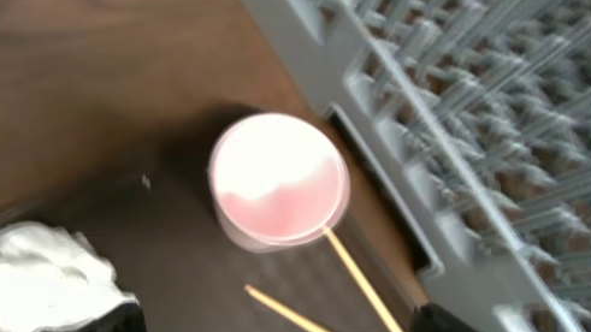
- Let me know the depth of point 235,202. No need to be exact. Say it as you would aloud.
- two hundred eleven millimetres
- I need the actual distance from point 400,298 to point 500,72, not the on-screen one. No need to be exact. Say it as you would aloud.
- two hundred fifty-one millimetres
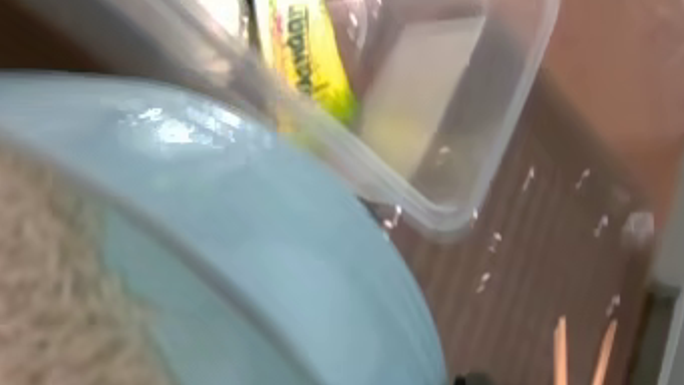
- Let me know the depth of point 504,67. No need to be exact. Say it as you would aloud.
- two hundred sixty-one millimetres
- I need the actual distance from point 482,311 to point 630,203, not the on-screen one. No need to be exact. Say it as you would aloud.
- two hundred one millimetres
